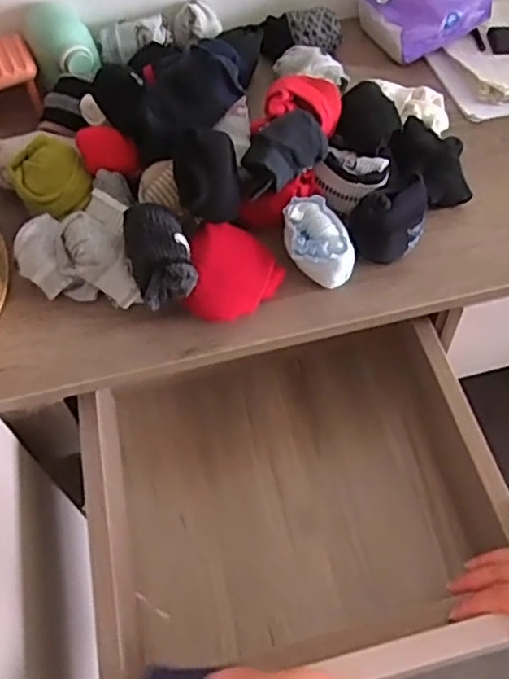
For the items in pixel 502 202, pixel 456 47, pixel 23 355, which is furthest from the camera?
pixel 456 47

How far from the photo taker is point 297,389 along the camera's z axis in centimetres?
65.8

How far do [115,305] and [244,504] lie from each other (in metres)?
0.221

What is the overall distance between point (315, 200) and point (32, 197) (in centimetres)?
24.9

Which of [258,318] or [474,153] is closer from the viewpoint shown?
[258,318]

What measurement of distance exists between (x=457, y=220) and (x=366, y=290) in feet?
0.388

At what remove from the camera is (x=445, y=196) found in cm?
57.5

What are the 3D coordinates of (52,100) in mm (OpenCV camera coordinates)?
(-199, -235, 621)

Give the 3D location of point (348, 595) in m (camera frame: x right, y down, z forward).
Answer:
(0.080, 0.214, 0.560)

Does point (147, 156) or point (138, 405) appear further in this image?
point (138, 405)

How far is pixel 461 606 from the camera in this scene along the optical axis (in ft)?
1.525

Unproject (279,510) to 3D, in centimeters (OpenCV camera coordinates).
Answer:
(2.3, 15.6, 61.0)

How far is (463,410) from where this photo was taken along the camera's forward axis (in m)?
0.542

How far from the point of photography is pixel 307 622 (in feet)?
1.795

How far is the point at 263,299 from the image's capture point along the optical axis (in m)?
0.549

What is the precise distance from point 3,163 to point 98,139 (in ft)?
0.323

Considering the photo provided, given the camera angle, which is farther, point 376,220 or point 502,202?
point 502,202

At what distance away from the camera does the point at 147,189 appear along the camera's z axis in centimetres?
53.5

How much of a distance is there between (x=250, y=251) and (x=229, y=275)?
29 millimetres

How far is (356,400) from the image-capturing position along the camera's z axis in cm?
65.1

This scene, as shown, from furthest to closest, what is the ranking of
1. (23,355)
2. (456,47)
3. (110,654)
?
(456,47)
(23,355)
(110,654)

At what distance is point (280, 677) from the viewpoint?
407 millimetres

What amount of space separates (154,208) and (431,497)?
0.362m
